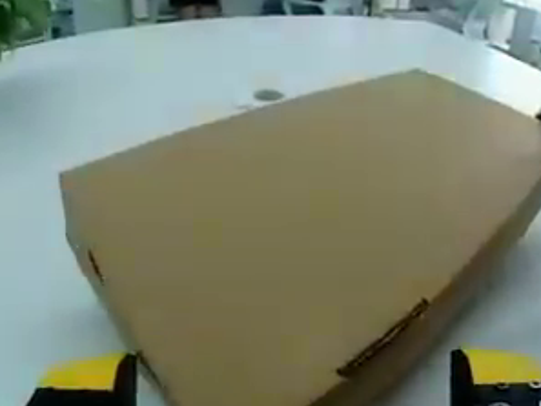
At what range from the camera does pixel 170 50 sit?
0.678 meters

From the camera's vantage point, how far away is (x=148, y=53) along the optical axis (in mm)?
665

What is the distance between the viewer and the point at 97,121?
1.409 ft

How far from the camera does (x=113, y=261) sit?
12.4cm

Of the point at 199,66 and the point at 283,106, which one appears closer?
the point at 283,106

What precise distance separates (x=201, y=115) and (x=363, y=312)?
14.50 inches

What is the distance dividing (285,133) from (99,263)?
0.373ft

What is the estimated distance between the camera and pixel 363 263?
12.6cm

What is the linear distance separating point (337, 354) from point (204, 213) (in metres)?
0.073

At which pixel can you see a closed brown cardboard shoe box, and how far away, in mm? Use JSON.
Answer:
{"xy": [299, 235], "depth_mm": 136}

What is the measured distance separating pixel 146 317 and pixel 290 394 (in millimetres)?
47

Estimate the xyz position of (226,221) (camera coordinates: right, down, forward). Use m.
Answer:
(-0.016, 0.007, 0.142)

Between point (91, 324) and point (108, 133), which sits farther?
point (108, 133)

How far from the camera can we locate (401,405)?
0.170m

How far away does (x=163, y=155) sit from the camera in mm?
176

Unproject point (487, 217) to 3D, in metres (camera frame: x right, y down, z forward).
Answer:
(0.091, 0.007, 0.144)

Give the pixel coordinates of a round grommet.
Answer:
(268, 95)

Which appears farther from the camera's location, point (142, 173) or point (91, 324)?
point (91, 324)

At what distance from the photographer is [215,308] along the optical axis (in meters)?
0.111
